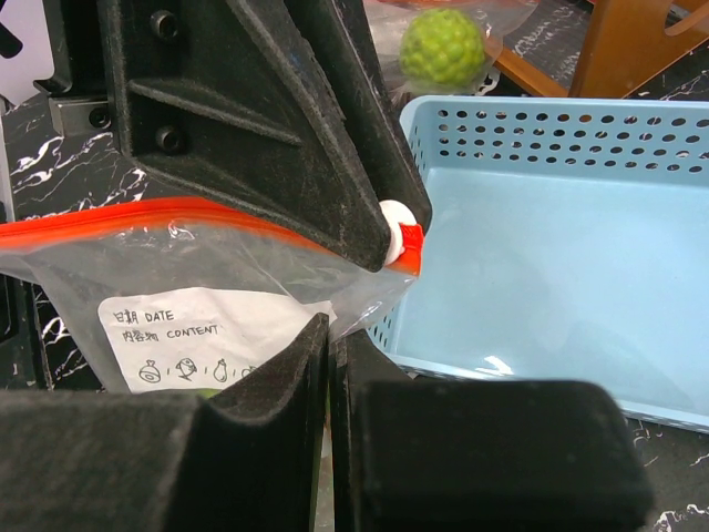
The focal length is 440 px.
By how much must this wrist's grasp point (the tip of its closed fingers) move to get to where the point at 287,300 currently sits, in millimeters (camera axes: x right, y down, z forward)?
(-16, -6, 7)

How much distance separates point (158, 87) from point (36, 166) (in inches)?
21.83

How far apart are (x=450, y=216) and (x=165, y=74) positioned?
302 mm

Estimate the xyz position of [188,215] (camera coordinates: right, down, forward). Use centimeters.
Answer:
(-6.1, -2.0, 16.0)

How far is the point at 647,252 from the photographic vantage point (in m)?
0.336

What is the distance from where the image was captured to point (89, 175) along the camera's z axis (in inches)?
20.09

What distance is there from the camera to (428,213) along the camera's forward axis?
0.383 feet

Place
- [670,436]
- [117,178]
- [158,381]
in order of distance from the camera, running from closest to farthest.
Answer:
[158,381], [670,436], [117,178]

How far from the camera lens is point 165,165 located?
0.409 feet

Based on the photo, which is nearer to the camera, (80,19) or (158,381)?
(80,19)

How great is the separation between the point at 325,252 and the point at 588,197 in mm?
311

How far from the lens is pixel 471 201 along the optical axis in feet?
1.270

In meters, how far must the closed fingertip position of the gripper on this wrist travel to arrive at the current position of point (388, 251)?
0.049

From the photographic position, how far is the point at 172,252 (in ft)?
0.554

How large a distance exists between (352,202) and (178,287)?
102 millimetres

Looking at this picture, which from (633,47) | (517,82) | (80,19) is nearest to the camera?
(80,19)

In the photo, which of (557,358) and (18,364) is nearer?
(557,358)

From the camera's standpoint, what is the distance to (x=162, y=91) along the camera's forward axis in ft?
0.369

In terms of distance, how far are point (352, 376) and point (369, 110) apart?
6.7 cm

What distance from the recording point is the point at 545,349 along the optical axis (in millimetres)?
325

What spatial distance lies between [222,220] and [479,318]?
0.245 meters

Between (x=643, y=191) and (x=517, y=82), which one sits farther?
(x=517, y=82)

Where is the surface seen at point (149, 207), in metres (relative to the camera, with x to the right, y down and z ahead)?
(-0.078, -0.023, 0.163)

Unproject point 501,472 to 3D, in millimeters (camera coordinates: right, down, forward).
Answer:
(10, 14, 30)

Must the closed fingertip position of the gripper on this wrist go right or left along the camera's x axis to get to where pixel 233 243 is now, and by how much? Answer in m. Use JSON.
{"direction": "left", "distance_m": 0.037}

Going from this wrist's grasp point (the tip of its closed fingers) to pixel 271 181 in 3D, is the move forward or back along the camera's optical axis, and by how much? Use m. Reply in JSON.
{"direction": "back", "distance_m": 0.033}

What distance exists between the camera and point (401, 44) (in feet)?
1.318
